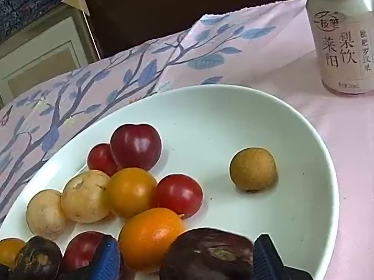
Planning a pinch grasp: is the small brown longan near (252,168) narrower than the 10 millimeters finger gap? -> No
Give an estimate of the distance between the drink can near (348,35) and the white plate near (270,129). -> ~95 millimeters
